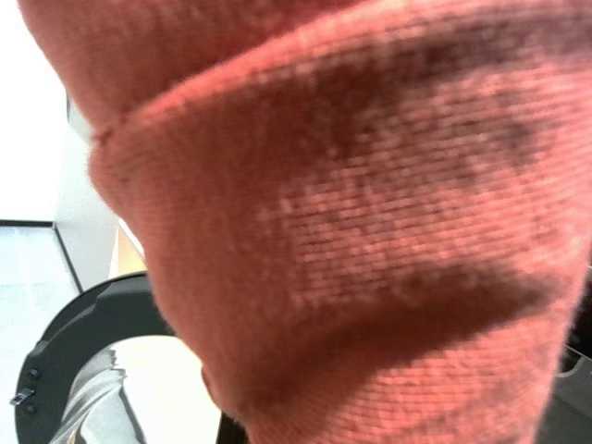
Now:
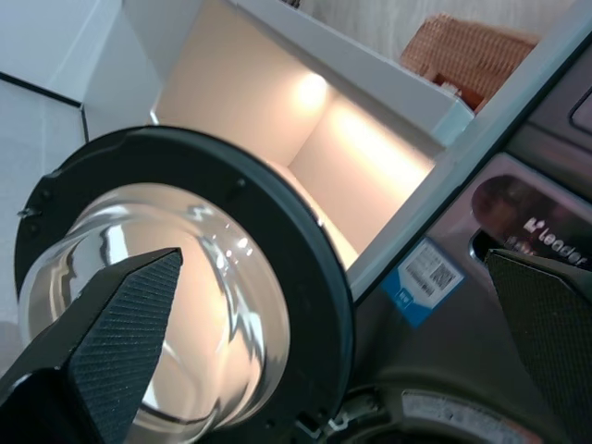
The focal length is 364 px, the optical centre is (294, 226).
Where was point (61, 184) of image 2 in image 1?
[46, 359]
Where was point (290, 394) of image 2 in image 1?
out of view
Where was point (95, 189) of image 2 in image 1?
[82, 356]
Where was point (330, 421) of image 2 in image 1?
out of view
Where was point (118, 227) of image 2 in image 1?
[113, 392]
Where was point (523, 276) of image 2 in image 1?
on the gripper
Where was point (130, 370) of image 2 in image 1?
on the gripper
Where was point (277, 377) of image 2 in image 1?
out of view
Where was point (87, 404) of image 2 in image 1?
on the gripper
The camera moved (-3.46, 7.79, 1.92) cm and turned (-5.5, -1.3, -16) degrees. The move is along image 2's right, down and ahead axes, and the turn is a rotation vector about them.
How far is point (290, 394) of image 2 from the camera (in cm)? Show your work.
Same point in image 1: out of view, so can't triangulate
Estimated depth ≈ 37.3 cm
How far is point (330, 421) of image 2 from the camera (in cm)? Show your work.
Same point in image 1: out of view, so can't triangulate
Estimated depth ≈ 37.9 cm
